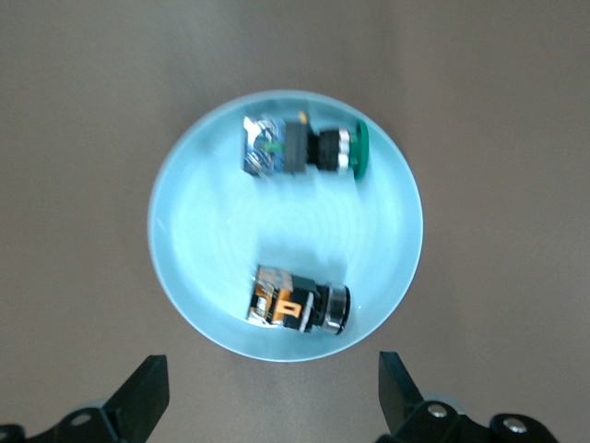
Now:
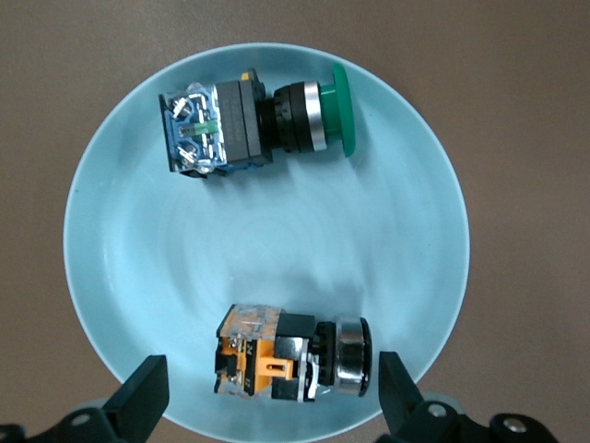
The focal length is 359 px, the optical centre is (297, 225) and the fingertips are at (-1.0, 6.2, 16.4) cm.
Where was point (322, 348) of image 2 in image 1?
[320, 300]
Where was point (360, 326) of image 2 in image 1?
[345, 291]
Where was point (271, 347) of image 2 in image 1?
[288, 294]
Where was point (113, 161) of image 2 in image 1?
[193, 152]
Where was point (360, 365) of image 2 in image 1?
[341, 316]
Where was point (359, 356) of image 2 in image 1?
[341, 310]
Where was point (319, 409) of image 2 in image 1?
[309, 340]
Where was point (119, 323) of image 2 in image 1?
[174, 264]
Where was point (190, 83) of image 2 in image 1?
[261, 111]
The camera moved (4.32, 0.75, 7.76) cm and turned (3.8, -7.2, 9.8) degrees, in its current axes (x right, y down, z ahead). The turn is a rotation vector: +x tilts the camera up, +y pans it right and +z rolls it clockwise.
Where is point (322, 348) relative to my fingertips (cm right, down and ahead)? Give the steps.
Match in image 1: (320, 300)
Lens distortion: small
Without the rotation = (320, 300) rotated by (-3.8, 7.2, -9.8) degrees = (382, 318)
Parallax in x = 382 - 322 = 60 px
Pixels from centre = 382 - 297 = 85 px
Depth = (focal length * move right - pixels from centre * move ahead) / parallax = (359 * 4.32 - 85 * 7.76) / 60 = (1550.88 - 659.6) / 60 = 891.28 / 60 = 14.9 cm
Right of the camera = (x - centre x) * depth / focal length = (322 - 297) * 14.9 / 359 = 1.0 cm
Down from the camera = (y - centre y) * depth / focal length = (348 - 225) * 14.9 / 359 = 5.1 cm
From the fingertips = (right, down, depth) - fingertips = (1.0, 5.1, 14.9) - (-1.0, 6.2, 16.4) = (2.0, -1.1, -1.5) cm
Would closing now pinch that exact spot? maybe
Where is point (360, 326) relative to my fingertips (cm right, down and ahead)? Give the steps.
Match in image 1: (345, 291)
Lens distortion: small
Without the rotation = (345, 291) rotated by (-3.8, 7.2, -9.8) degrees = (406, 305)
Parallax in x = 406 - 360 = 46 px
Pixels from centre = 406 - 297 = 109 px
Depth = (focal length * move right - pixels from centre * move ahead) / parallax = (359 * 4.32 - 109 * 7.76) / 46 = (1550.88 - 845.84) / 46 = 705.04 / 46 = 15.3 cm
Right of the camera = (x - centre x) * depth / focal length = (360 - 297) * 15.3 / 359 = 2.7 cm
Down from the camera = (y - centre y) * depth / focal length = (326 - 225) * 15.3 / 359 = 4.3 cm
From the fingertips = (right, down, depth) - fingertips = (2.7, 4.3, 15.3) - (-1.0, 6.2, 16.4) = (3.7, -1.9, -1.1) cm
Would closing now pinch that exact spot? no
